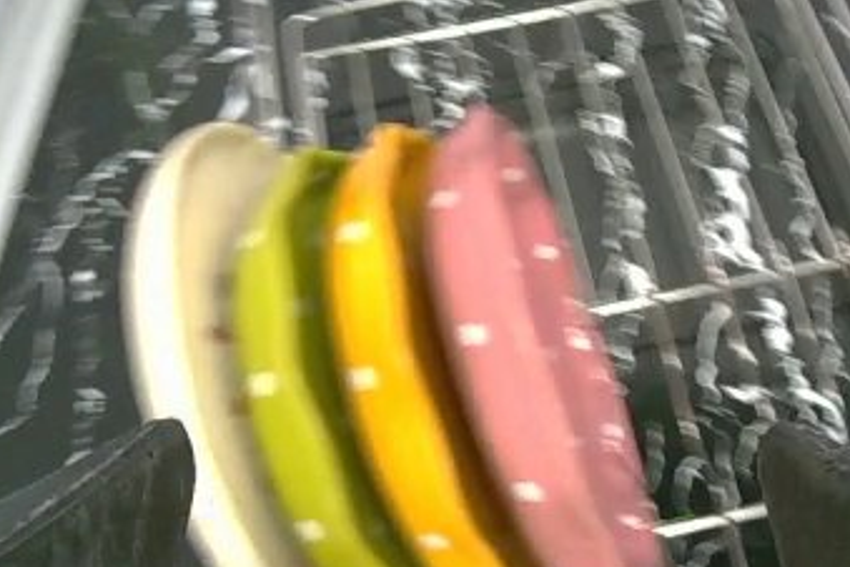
> Tell me whether the jaws would still fall short of the pink plate at pixel column 547, row 412 once pushed 4 in along their axis.
no
> Is the lime-green plate at pixel column 347, row 533 beyond where the jaws end up after a 0.92 in advance along their pointing direction?
yes
> How far laterally do the gripper fingers have to travel to be aligned with the lime-green plate at pixel column 347, row 533? Give it in inches.
1.6 in to the left
